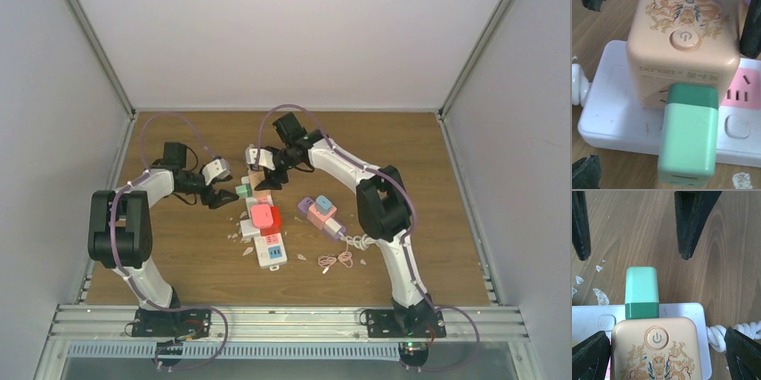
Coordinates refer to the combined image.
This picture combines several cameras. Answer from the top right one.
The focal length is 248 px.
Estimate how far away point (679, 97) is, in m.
0.123
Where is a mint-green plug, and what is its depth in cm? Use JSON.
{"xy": [689, 137], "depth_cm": 11.3}
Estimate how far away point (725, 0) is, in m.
0.137
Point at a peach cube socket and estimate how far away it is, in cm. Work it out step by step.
Location: (684, 49)
Edges: (627, 45), (738, 45)
Size in pixels = 738 - 627 = 111 px
True size ≈ 5.4 cm
Distance from the camera = focal length × true size / size in pixels = 248 × 5.4 / 111 = 12.1 cm
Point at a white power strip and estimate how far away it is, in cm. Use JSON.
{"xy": [614, 118], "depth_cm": 15.9}
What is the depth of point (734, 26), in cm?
12.8
